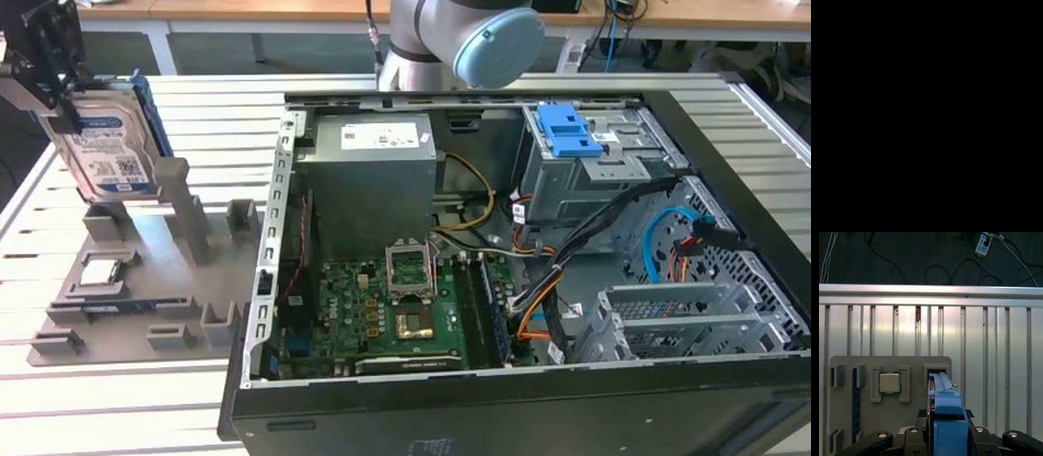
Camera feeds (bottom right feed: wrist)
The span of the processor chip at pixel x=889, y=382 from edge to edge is 33 millimeters.
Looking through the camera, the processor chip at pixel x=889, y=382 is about 302 millimeters away.
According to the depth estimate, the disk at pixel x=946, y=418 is 122 millimeters from the camera.
